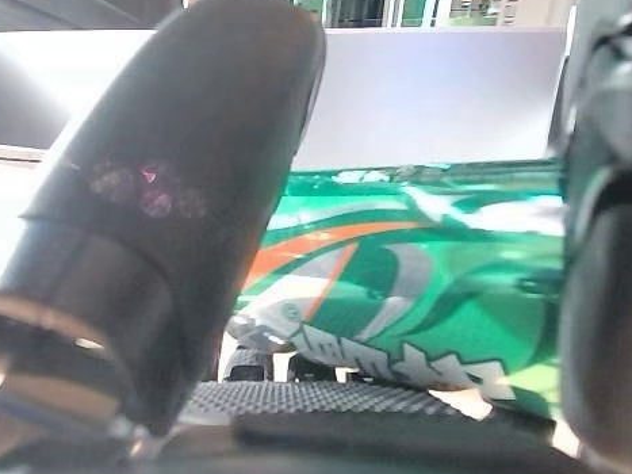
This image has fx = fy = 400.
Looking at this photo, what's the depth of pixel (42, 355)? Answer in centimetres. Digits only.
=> 4.2
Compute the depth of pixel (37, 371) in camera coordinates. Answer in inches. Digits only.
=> 1.7
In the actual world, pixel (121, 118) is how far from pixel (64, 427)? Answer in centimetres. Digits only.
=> 3.8
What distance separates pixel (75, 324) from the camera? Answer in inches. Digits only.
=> 1.6
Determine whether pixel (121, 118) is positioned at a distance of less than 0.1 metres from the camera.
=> yes
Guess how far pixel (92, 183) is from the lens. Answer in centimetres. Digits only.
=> 4.6
